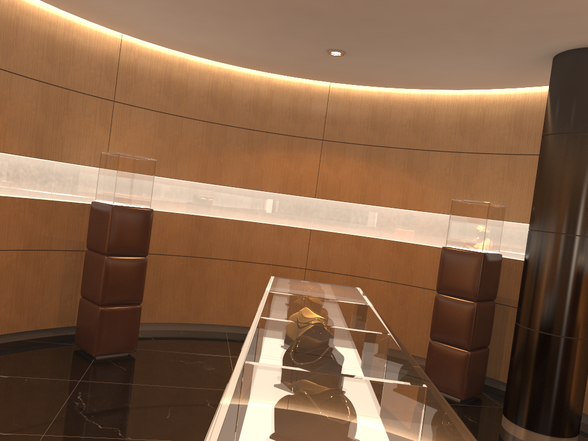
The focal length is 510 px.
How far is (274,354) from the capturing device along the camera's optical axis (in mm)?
1631

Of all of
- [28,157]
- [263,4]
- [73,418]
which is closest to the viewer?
[73,418]

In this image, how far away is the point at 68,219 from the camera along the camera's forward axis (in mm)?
5372

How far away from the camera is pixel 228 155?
249 inches

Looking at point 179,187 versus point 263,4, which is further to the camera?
point 179,187

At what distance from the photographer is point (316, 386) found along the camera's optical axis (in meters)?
1.38

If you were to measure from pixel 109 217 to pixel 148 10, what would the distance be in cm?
194

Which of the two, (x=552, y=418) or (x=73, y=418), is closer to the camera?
(x=73, y=418)

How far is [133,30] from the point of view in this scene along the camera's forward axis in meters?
5.30

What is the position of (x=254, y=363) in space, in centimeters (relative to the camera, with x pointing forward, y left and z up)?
(151, 12, -43)

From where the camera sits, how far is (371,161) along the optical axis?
6.42m

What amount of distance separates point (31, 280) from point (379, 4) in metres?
4.19

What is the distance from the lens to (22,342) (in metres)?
5.12

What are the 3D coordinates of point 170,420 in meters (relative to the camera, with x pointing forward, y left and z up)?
(3.81, 0.92, -1.50)

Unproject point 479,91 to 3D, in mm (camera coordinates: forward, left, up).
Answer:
(5932, -2157, 1502)

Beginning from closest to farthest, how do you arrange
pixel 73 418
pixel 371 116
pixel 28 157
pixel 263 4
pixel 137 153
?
pixel 73 418 < pixel 263 4 < pixel 28 157 < pixel 137 153 < pixel 371 116

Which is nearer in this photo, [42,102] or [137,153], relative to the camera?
[42,102]

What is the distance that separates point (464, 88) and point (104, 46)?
4.02 m

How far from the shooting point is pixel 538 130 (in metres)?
5.49

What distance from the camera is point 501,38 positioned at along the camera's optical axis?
13.8 feet

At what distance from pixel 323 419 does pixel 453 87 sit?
5.41m

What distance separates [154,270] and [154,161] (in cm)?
154

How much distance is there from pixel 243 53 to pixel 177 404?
3.68 meters
